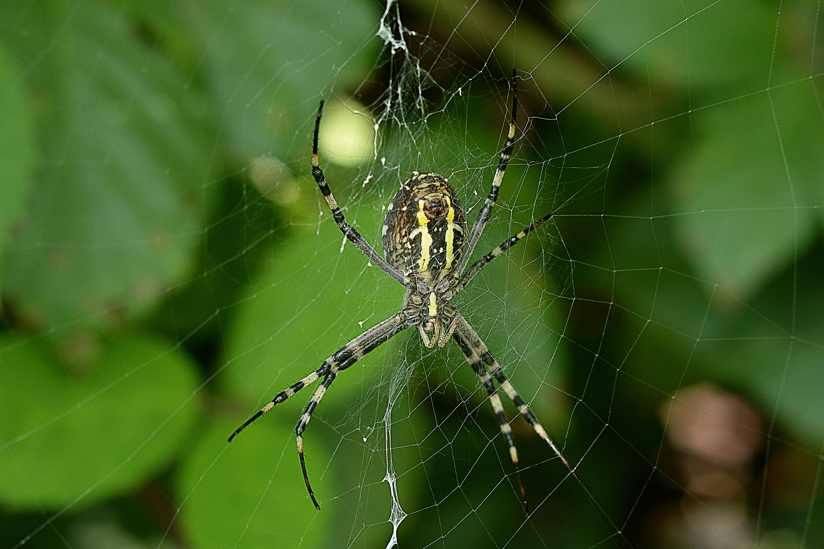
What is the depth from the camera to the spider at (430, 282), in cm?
25.0
